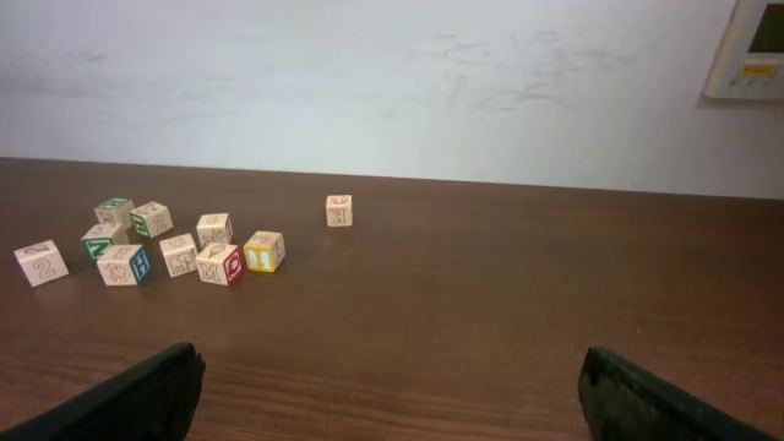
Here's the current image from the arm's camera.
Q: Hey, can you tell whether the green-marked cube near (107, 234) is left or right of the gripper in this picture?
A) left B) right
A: A
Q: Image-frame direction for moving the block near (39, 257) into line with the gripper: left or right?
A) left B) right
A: B
